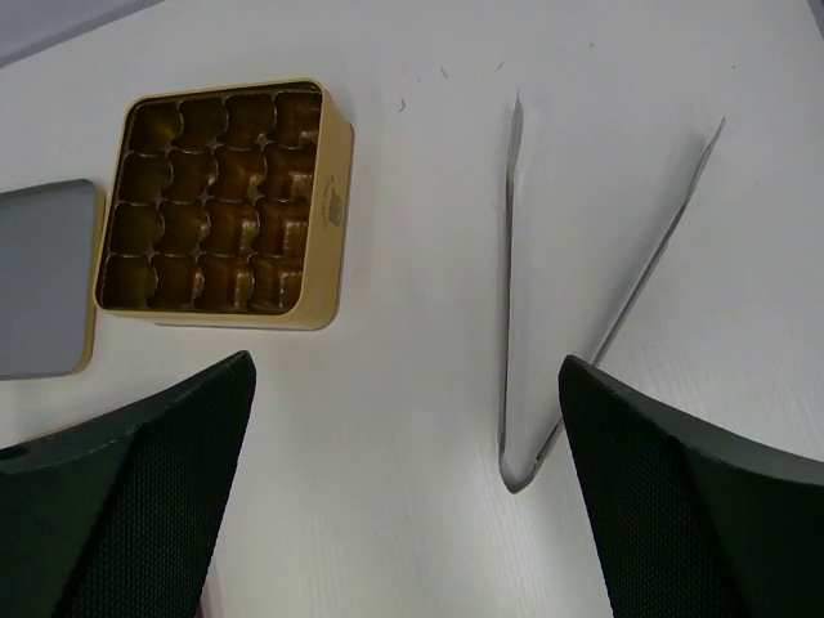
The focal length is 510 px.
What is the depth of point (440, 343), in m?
0.364
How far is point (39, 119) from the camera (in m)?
0.518
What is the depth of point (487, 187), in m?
0.378
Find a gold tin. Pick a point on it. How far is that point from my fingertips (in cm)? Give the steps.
Where the fingertips would meet: at (404, 369), depth ≈ 14.9 cm
Gold tin: at (229, 198), depth ≈ 38.5 cm
Forward = object depth − fingertip depth = 38.5 − 14.9 = 23.6 cm
Right of the fingertips ≈ -13.8 cm
Down from the fingertips ≈ -10.2 cm
Total distance = √(forward² + right² + down²) = √(23.6² + (-13.8)² + (-10.2)²) = 29.2 cm
